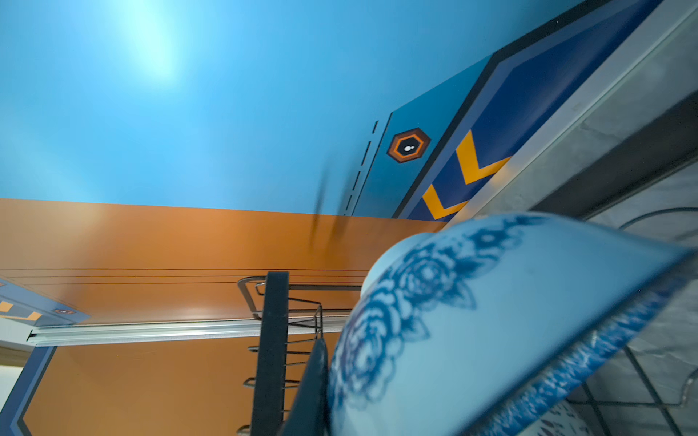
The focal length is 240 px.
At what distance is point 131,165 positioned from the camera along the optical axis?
264 millimetres

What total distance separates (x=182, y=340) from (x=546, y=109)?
1.007m

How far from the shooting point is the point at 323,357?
0.078m

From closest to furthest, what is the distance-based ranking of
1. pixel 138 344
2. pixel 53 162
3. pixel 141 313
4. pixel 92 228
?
pixel 53 162 < pixel 92 228 < pixel 141 313 < pixel 138 344

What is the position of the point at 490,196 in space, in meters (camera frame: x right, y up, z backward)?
(0.188, 0.018, -0.305)

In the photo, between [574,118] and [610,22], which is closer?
[610,22]

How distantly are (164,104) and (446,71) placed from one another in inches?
9.61

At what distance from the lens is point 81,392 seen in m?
0.671

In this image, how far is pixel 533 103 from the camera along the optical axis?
23.6cm

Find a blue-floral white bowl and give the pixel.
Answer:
(491, 321)

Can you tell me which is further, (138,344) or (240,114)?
(138,344)

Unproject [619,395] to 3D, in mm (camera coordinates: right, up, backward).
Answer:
(185, -114, -162)

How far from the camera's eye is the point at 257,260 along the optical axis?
0.472 meters

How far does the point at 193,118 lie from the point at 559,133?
342 millimetres

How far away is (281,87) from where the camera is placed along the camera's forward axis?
0.208 metres

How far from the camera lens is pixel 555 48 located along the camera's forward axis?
198 mm

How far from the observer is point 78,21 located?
16.3 cm

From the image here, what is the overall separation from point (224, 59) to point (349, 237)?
30.2 centimetres
